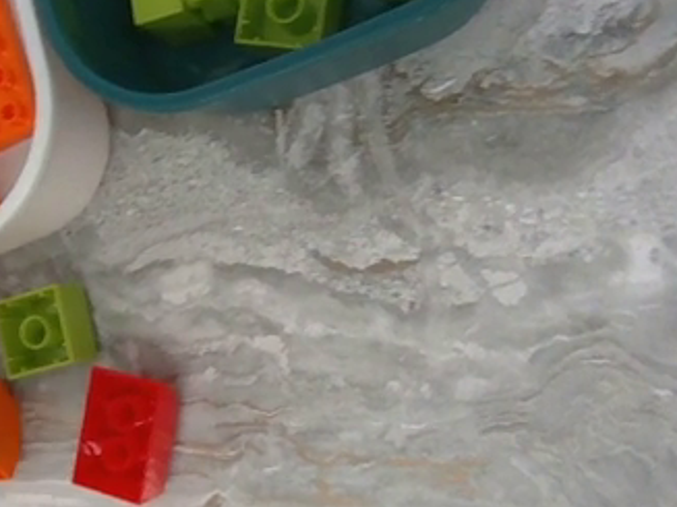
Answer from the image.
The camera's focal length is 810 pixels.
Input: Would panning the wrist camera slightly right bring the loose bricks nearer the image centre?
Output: No
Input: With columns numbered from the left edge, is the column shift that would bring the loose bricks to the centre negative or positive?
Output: Positive
